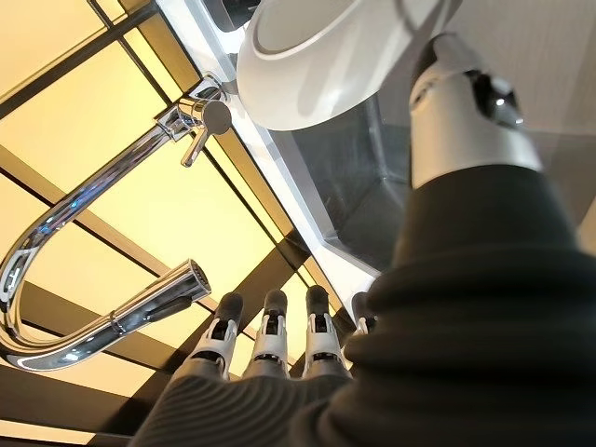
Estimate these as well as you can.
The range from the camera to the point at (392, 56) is 15.2cm.
